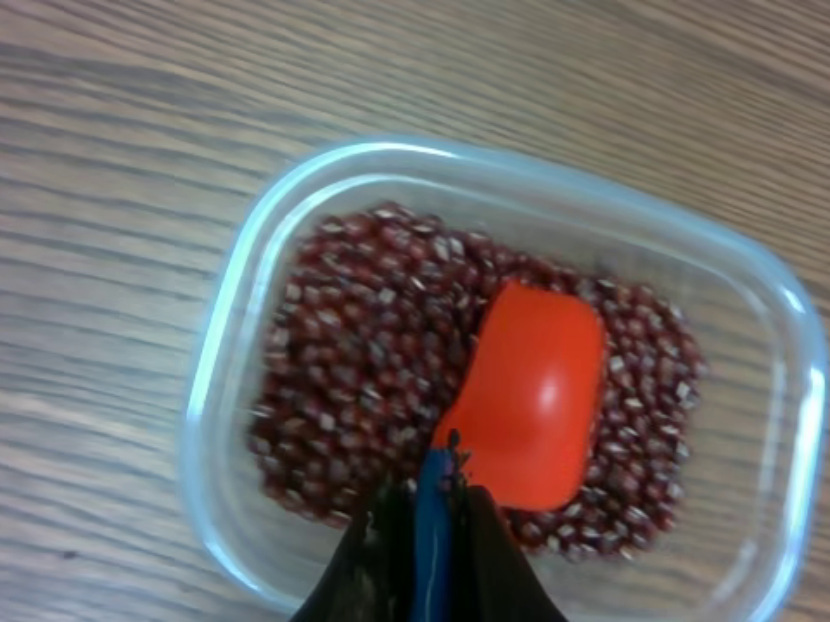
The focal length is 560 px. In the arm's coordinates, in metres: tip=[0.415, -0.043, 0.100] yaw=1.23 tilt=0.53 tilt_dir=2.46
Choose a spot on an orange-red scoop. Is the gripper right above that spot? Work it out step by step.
Orange-red scoop: at (523, 413)
Going straight down, the gripper lands at: (405, 448)
Error right in the image ~ 0.027 m
Error up in the image ~ 0.012 m
Image right, in the arm's axes = (cos(yaw), sin(yaw)) = (cos(1.23), sin(1.23)) = (0.334, 0.942)
Image up, in the arm's axes = (-sin(yaw), cos(yaw)) = (-0.942, 0.334)
Move = error right * image right + error up * image up = 0.027 * (0.334, 0.942) + 0.012 * (-0.942, 0.334) = (-0.002, 0.029) m
Target = tip + move = (0.415, -0.043) + (-0.002, 0.029) = (0.413, -0.014) m
Distance to move = sqrt((-0.002)**2 + 0.029**2) = 0.029 m
Lined up (within 0.02 m)? 0.029 >= 0.02, so no
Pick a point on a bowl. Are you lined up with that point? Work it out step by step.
Bowl: at (718, 571)
Going straight down, the gripper lands at: (405, 448)
Error right in the image ~ 0.128 m
Error up in the image ~ -0.060 m
Image right, in the arm's axes = (cos(yaw), sin(yaw)) = (cos(1.23), sin(1.23)) = (0.334, 0.942)
Image up, in the arm's axes = (-sin(yaw), cos(yaw)) = (-0.942, 0.334)
Move = error right * image right + error up * image up = 0.128 * (0.334, 0.942) + (-0.060) * (-0.942, 0.334) = (0.099, 0.101) m
Target = tip + move = (0.415, -0.043) + (0.099, 0.101) = (0.514, 0.058) m
Distance to move = sqrt(0.099**2 + 0.101**2) = 0.141 m
Lined up (within 0.02 m)? 0.141 >= 0.02, so no
